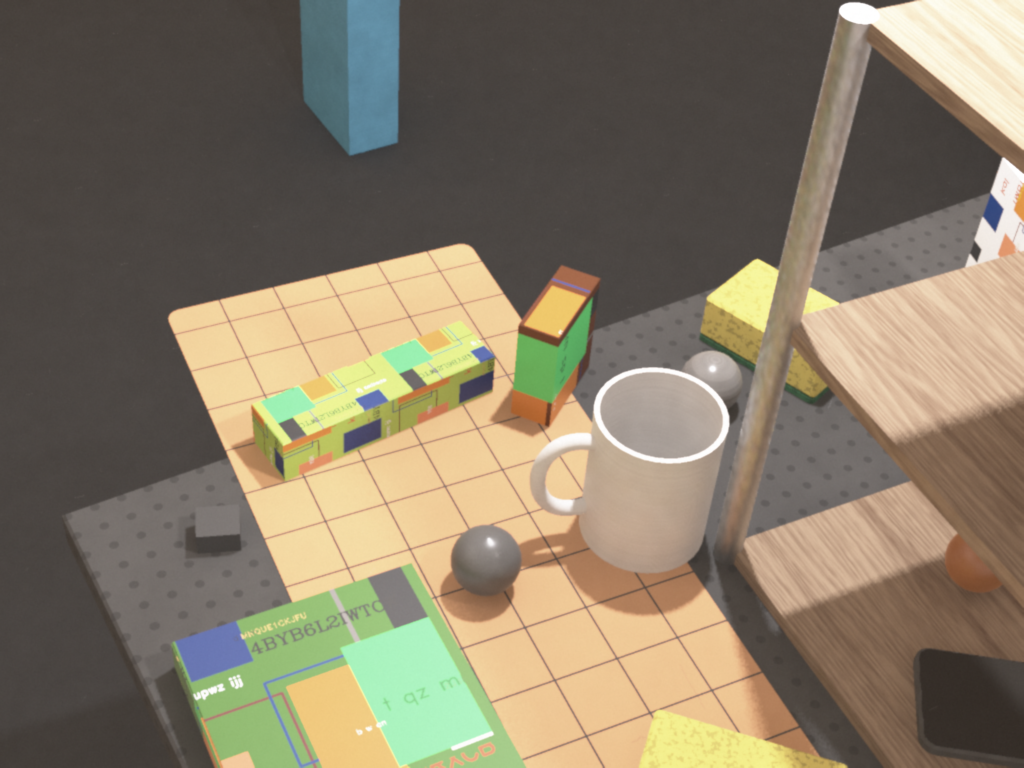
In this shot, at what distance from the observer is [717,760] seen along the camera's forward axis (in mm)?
807

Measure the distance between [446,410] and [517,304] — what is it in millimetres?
1136

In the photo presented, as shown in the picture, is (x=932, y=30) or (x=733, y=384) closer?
(x=932, y=30)

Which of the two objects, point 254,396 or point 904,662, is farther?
point 254,396

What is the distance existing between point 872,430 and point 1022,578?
0.364 ft

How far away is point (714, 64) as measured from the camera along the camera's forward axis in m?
2.655

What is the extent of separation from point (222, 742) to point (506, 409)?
323 mm

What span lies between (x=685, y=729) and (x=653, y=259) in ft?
4.842

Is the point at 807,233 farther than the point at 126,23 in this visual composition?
No

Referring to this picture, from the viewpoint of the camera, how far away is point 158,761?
5.177ft

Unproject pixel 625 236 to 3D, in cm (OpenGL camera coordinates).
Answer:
(17.1, 22.3, -228.0)

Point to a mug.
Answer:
(636,489)

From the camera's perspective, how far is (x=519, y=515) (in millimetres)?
960

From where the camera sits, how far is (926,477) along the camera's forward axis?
0.735 meters

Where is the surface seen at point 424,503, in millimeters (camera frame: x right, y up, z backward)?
(-56, -76, -963)

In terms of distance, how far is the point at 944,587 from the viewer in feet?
3.041

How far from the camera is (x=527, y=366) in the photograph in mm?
991

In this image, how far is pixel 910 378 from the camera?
787mm
